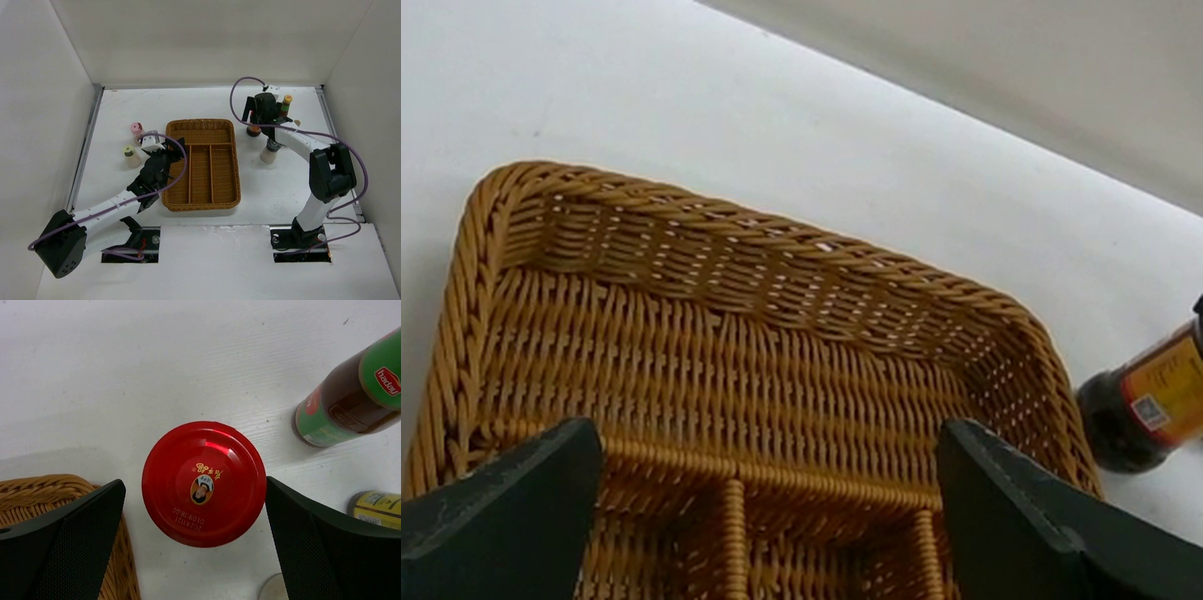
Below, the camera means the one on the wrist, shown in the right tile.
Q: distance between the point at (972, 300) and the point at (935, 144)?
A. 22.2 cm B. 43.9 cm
A
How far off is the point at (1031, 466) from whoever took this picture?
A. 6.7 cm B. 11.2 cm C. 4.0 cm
B
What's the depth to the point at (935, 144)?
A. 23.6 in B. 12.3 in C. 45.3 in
A
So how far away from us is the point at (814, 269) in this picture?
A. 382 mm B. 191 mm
A
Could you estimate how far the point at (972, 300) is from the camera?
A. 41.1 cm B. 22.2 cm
A
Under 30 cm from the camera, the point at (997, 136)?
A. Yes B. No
B
